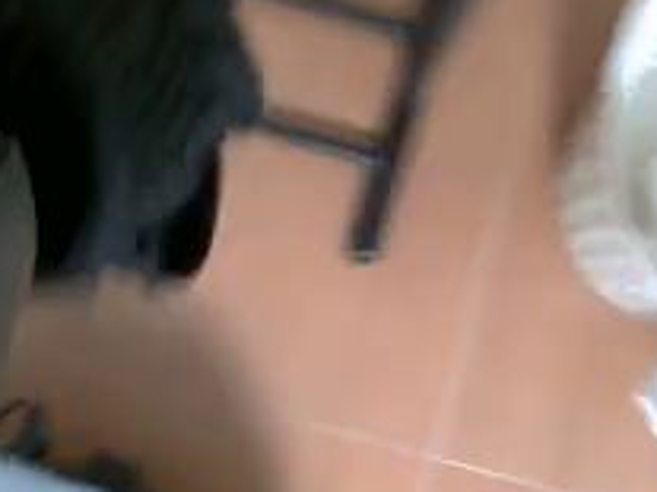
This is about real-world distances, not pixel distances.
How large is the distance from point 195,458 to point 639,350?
56.1 cm

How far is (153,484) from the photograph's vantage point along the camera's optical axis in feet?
4.057

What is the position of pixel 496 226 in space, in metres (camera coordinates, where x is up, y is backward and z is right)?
(0.024, -1.286, 0.210)

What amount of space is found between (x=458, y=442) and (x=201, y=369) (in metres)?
0.324

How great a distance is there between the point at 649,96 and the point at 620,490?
1.592ft

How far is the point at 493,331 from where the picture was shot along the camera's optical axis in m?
1.274

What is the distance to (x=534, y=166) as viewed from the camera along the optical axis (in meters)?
1.296

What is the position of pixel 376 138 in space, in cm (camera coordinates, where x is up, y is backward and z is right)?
(13.4, -128.7, 6.0)

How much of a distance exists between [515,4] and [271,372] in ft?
1.828

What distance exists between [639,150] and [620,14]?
0.184m

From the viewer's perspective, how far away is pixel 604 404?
1274 mm

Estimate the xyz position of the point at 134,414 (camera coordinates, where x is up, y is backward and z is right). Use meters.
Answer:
(-0.202, -1.245, -0.231)

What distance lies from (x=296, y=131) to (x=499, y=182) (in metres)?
0.261

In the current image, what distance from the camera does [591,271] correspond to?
122.7 centimetres

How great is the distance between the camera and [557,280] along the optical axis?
1.284 meters

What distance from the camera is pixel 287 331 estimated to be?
1.262 meters

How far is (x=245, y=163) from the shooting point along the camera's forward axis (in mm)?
1276

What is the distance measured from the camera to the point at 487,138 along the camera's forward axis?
129.6 cm
